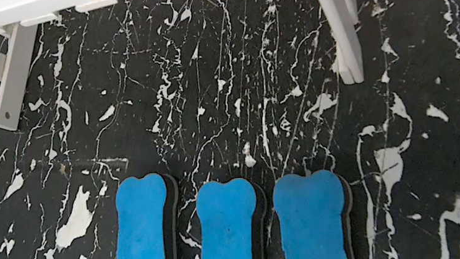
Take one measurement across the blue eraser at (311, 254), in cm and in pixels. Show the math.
True size ≈ 3.1 cm
Edge pixels: (285, 257), (348, 252)
Size in the image = √((348 − 285)² + (257 − 252)²) = 63 px
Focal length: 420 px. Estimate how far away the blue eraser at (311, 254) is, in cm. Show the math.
Depth = focal length × true size / size in the image = 420 × 3.1 / 63 = 20.7 cm
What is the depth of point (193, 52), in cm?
30.0
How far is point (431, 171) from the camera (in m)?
0.21
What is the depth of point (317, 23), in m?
0.27
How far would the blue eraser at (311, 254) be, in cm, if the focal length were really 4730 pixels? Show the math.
Depth = focal length × true size / size in the image = 4730 × 3.1 / 63 = 232.7 cm
